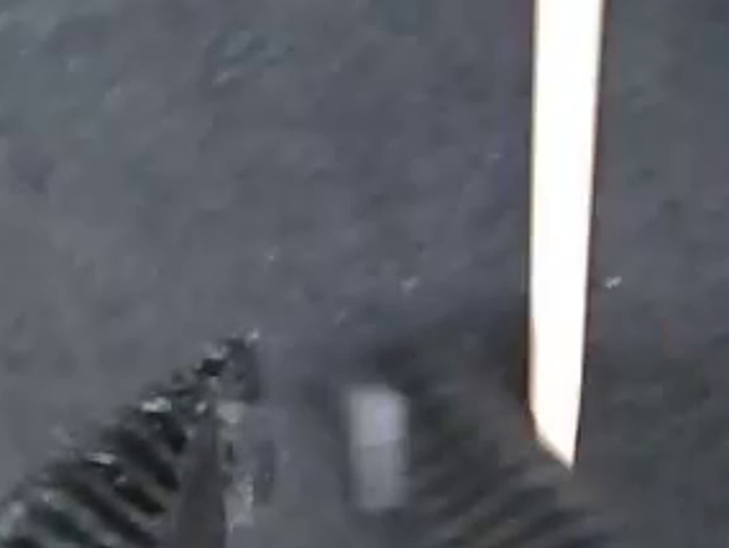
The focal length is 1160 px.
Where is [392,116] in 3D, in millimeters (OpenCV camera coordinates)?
(3, -19, 136)

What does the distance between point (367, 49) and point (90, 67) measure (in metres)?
0.032

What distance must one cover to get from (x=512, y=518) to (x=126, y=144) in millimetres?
63

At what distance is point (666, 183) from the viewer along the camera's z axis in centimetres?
14.3

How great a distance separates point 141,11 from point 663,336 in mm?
78

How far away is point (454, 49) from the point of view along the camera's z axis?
13.3cm

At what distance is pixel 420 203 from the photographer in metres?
0.141

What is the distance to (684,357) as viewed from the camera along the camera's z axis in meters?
0.153

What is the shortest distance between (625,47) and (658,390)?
1.87 inches

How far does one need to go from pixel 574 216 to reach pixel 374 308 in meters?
0.027

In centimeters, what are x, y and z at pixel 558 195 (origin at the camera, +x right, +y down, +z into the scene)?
(2.4, -1.0, 14.2)

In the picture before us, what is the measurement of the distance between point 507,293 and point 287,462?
3.7 cm

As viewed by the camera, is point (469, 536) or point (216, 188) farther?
point (216, 188)

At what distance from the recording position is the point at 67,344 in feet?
0.479

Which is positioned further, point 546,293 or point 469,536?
point 546,293

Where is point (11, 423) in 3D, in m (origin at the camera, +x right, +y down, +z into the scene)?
(-0.045, 0.019, 0.150)

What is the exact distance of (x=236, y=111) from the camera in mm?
135

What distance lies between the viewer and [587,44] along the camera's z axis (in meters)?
0.134

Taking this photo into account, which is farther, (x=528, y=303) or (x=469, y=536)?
(x=528, y=303)

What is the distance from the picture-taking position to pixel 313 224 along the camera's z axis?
141mm

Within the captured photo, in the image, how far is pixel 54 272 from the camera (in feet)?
0.465
